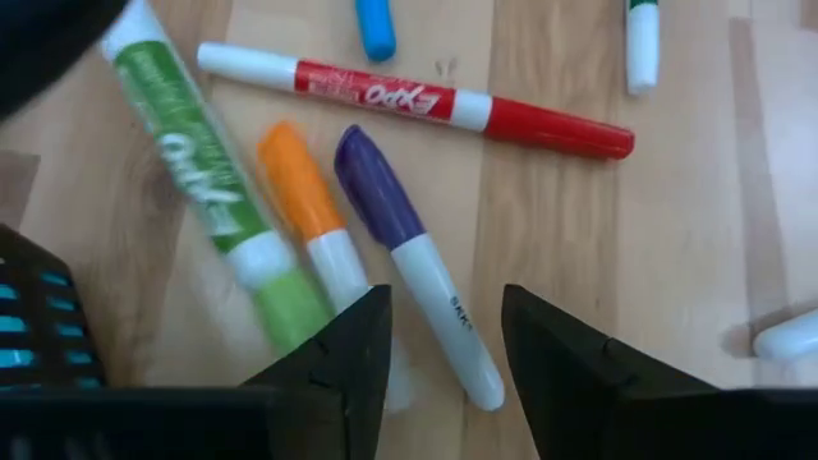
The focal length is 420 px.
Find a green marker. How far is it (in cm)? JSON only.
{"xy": [162, 93], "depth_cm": 10.9}
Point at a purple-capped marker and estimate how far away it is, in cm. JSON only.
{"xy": [371, 184], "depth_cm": 11.7}
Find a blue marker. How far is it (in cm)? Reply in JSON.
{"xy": [373, 40], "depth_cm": 12.8}
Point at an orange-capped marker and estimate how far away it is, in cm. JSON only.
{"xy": [304, 206], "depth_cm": 11.3}
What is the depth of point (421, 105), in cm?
12.6
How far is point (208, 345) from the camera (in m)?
0.114
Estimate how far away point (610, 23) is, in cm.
14.8
